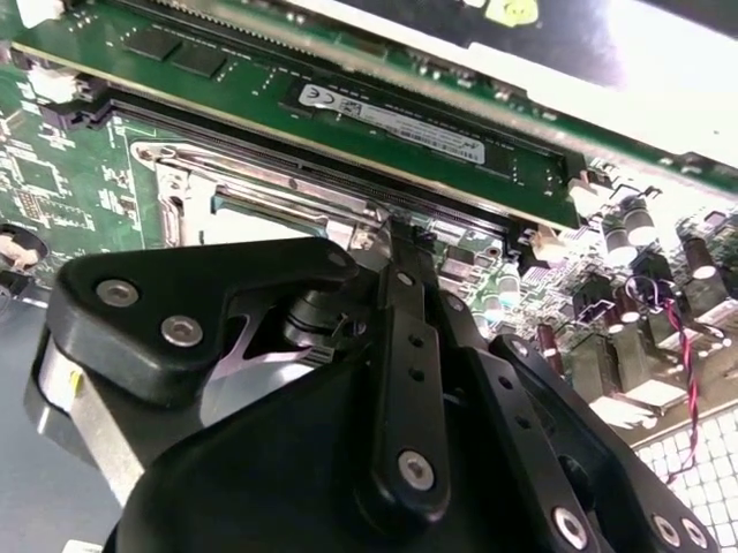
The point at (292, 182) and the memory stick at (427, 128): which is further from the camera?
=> The point at (292, 182).
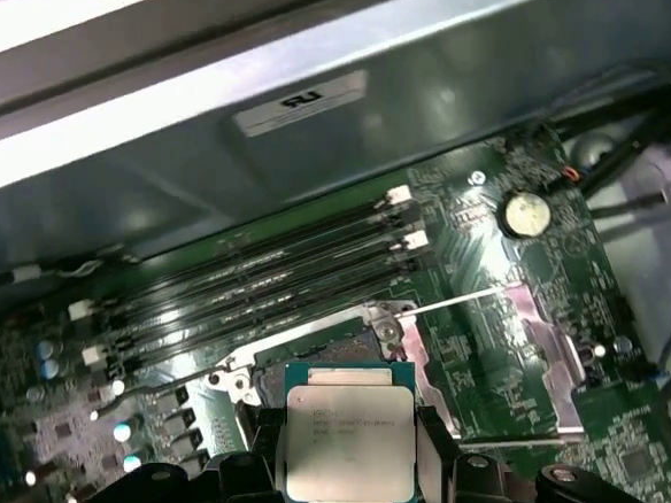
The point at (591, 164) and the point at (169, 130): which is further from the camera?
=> The point at (591, 164).
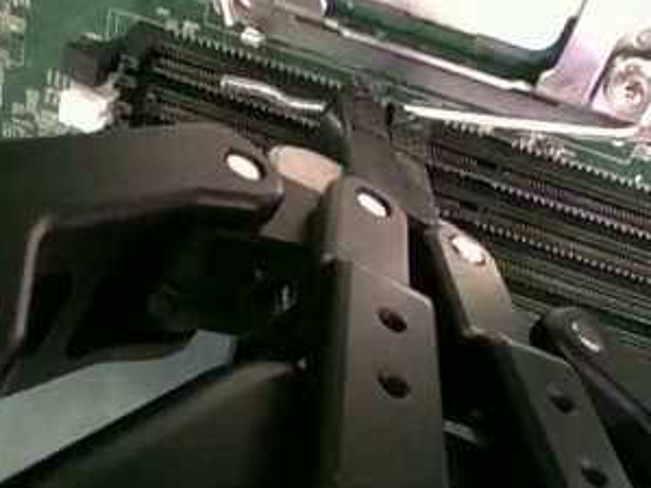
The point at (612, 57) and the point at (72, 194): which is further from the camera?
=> The point at (612, 57).
